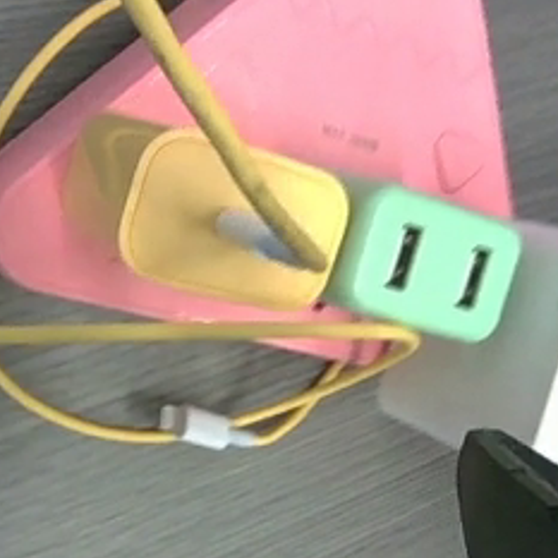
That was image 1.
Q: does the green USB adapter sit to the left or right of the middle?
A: right
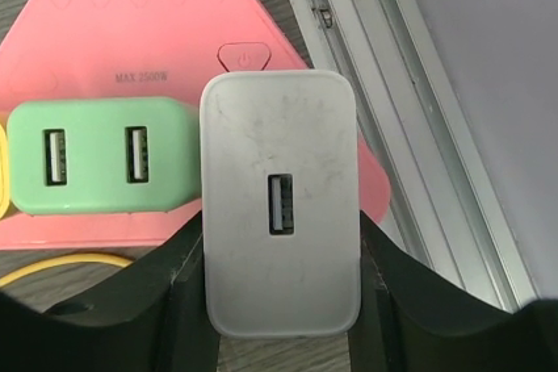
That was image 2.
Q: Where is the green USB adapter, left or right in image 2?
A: left
